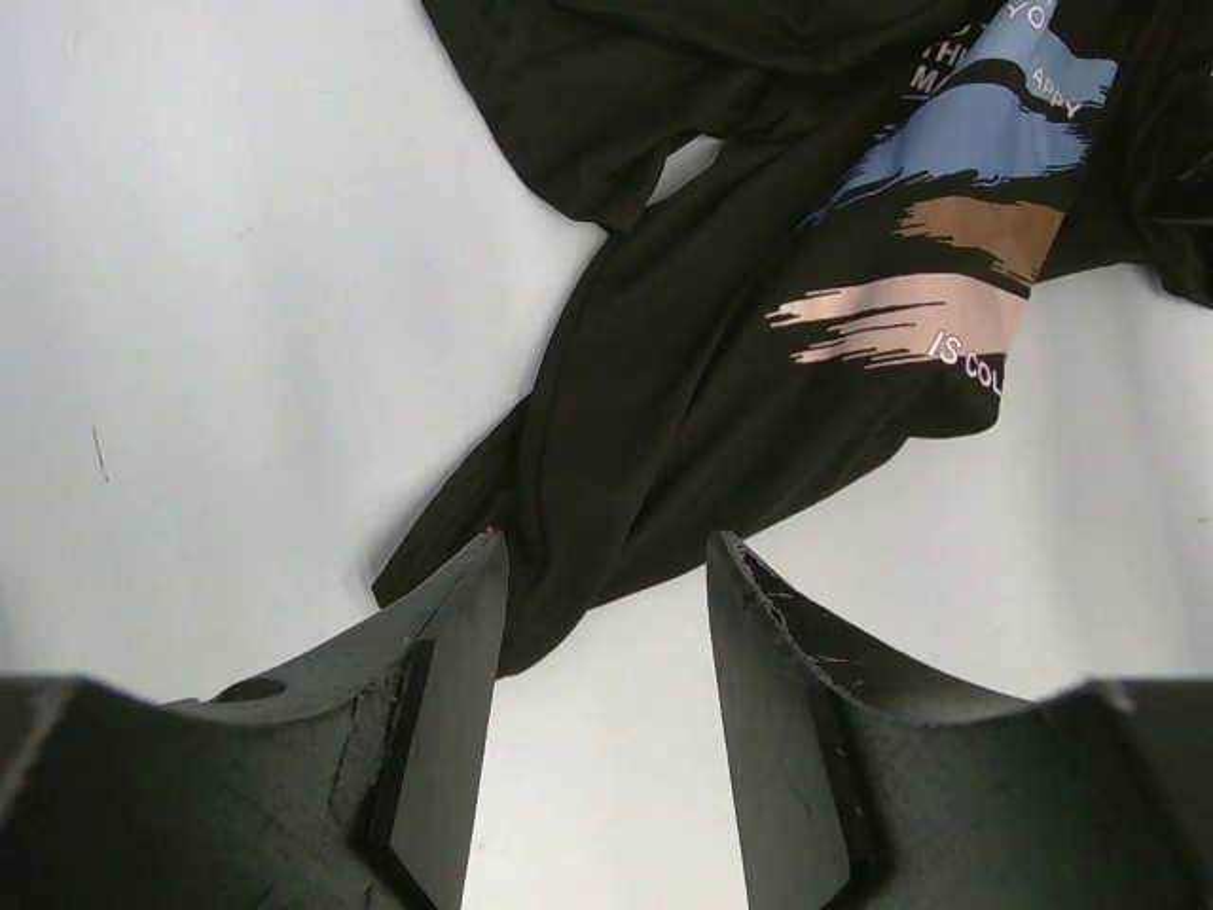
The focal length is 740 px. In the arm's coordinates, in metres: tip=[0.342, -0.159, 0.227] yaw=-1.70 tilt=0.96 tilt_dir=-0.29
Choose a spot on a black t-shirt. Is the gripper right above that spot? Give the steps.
Black t-shirt: at (810, 311)
Where the gripper would land: (518, 524)
Error right in the image ~ 0.134 m
Error up in the image ~ 0.097 m
Image right, in the arm's axes = (cos(yaw), sin(yaw)) = (cos(-1.70), sin(-1.70)) = (-0.129, -0.992)
Image up, in the arm's axes = (-sin(yaw), cos(yaw)) = (0.992, -0.129)
Move = error right * image right + error up * image up = 0.134 * (-0.129, -0.992) + 0.097 * (0.992, -0.129) = (0.079, -0.145) m
Target = tip + move = (0.342, -0.159) + (0.079, -0.145) = (0.421, -0.304) m
Distance to move = sqrt(0.079**2 + (-0.145)**2) = 0.165 m
Lined up (within 0.02 m)? 0.165 >= 0.02, so no
